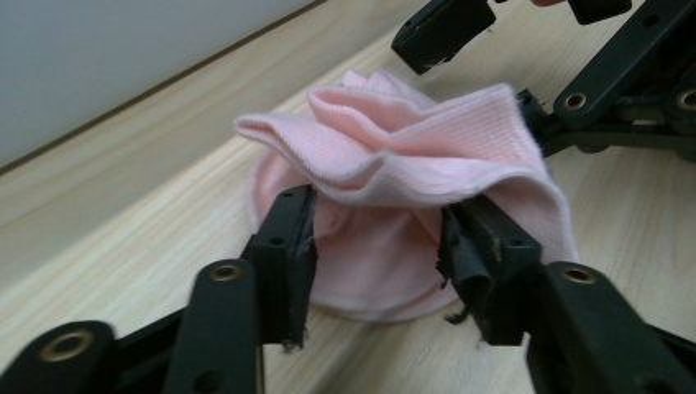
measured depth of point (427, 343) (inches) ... 4
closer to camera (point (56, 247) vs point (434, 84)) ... point (56, 247)
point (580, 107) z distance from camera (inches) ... 4
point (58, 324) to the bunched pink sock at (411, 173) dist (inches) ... 4
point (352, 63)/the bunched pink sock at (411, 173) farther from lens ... point (352, 63)
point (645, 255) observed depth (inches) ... 5
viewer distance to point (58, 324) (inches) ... 4
